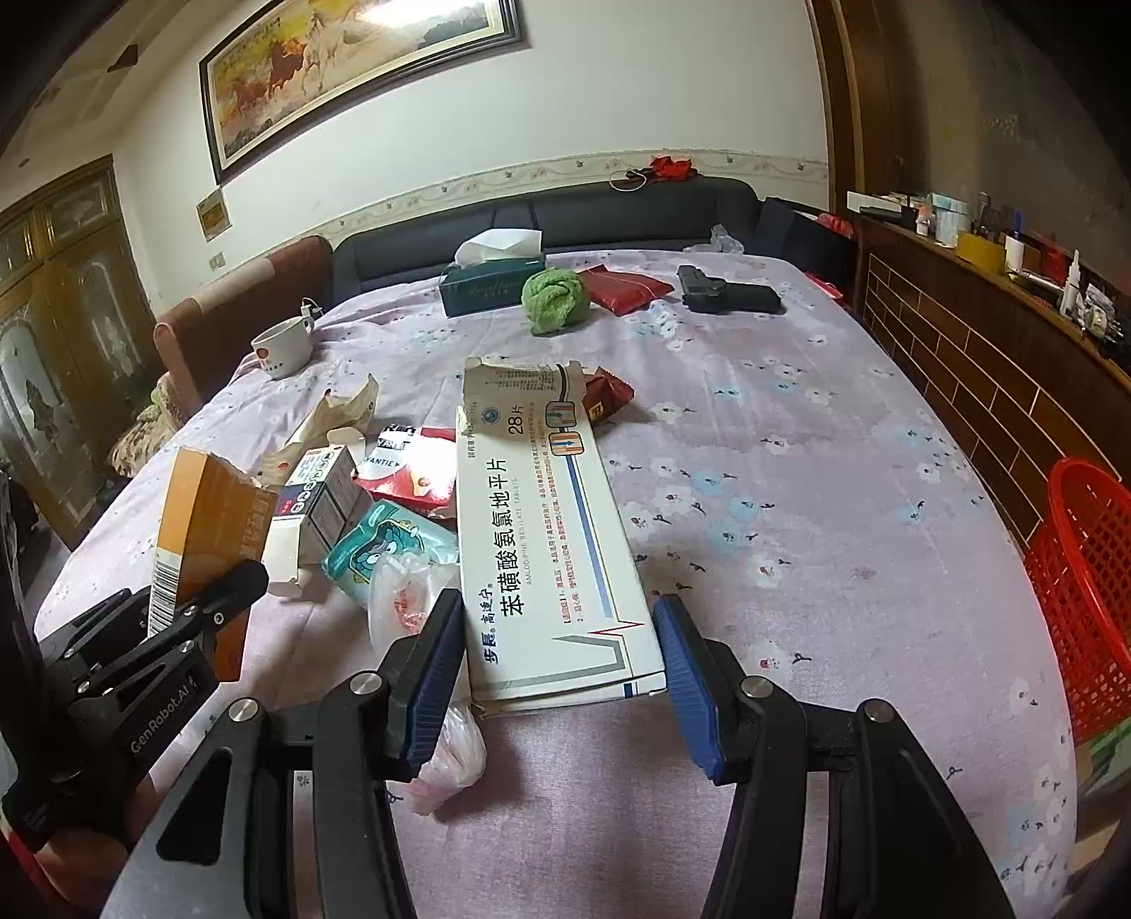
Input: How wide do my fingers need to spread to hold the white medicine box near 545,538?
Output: about 49 mm
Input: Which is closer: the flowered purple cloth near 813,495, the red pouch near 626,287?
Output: the flowered purple cloth
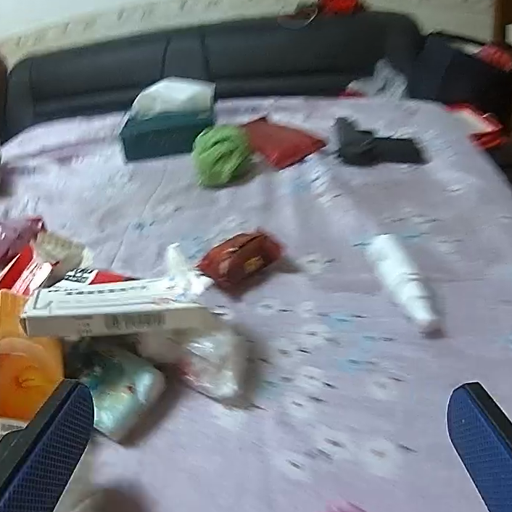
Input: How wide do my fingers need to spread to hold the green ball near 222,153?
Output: about 75 mm
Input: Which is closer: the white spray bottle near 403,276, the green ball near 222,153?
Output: the white spray bottle
